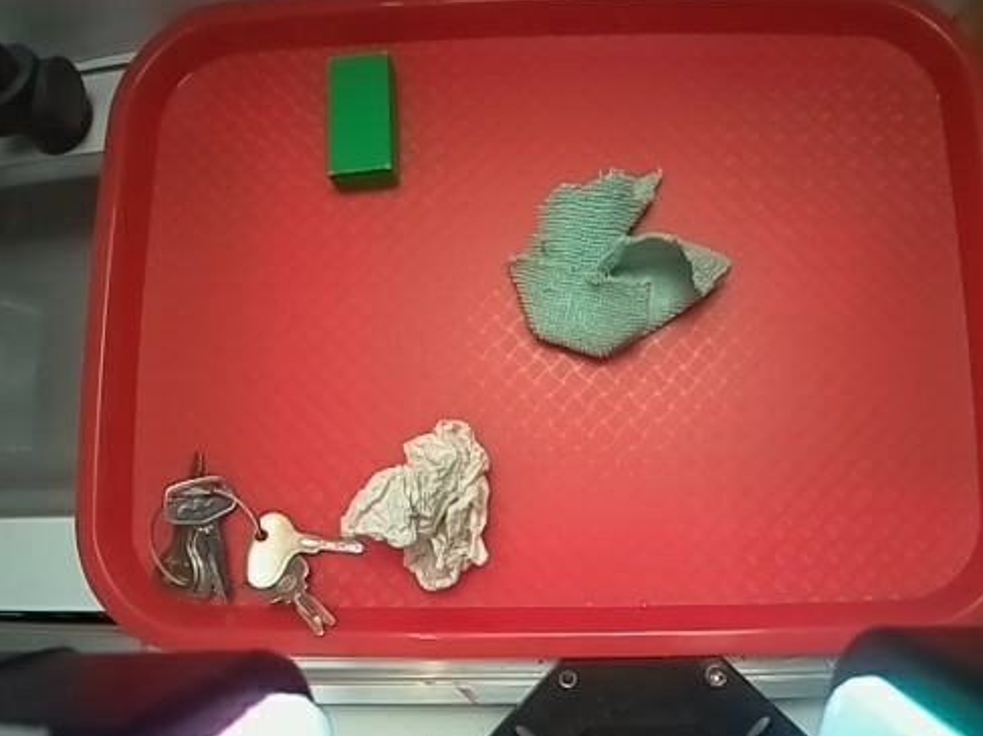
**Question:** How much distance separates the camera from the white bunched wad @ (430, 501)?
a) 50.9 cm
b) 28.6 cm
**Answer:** b) 28.6 cm

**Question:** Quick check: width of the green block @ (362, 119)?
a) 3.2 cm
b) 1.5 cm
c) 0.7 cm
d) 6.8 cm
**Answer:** a) 3.2 cm

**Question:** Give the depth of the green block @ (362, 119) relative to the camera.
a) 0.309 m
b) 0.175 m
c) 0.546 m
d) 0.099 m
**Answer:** a) 0.309 m

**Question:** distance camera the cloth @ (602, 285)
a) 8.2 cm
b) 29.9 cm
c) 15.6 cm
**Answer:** b) 29.9 cm

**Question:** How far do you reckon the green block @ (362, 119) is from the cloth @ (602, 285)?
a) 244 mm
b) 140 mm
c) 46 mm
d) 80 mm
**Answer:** b) 140 mm

